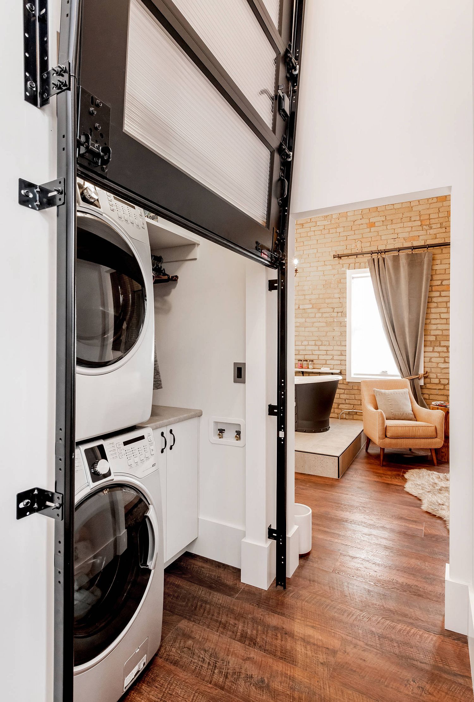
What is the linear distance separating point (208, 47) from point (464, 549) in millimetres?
2325

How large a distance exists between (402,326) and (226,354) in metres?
3.57

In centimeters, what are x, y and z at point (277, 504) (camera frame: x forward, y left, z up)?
(210, -22, -83)

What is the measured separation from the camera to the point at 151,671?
1.53 meters

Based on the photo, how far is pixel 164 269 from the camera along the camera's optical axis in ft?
8.37

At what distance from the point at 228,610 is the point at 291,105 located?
2.60m

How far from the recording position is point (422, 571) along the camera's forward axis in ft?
7.43

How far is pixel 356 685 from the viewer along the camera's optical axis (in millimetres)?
1492

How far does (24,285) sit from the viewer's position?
878 millimetres

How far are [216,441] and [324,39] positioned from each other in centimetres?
234

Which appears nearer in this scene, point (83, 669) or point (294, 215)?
point (83, 669)

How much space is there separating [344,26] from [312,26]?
206 mm

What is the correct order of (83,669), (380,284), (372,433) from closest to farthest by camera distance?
(83,669)
(372,433)
(380,284)

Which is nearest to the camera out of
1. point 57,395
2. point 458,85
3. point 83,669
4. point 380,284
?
point 57,395

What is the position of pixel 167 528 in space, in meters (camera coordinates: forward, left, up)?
(2.12, 0.38, -0.97)

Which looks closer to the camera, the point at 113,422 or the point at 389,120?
the point at 113,422

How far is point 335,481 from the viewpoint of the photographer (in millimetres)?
3711

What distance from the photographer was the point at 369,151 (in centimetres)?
196

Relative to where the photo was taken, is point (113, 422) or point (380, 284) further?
point (380, 284)

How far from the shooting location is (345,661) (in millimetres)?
1600

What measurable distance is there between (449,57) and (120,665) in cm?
288

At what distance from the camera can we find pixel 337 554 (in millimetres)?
2424

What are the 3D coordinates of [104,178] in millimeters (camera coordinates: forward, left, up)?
(1031, 352, 458)
